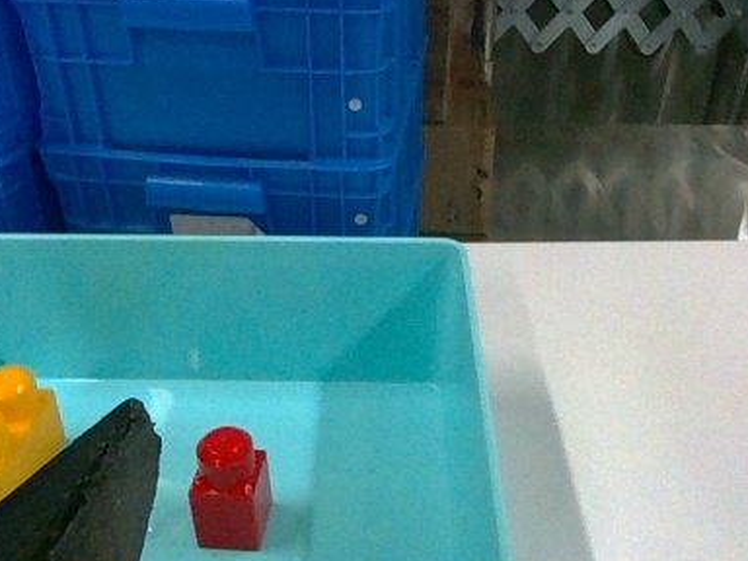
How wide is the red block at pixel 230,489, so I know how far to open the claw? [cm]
3.7

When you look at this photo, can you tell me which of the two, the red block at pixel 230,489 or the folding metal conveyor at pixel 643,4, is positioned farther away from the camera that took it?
folding metal conveyor

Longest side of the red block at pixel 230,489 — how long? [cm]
6.0

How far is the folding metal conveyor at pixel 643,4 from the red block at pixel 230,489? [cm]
138.1

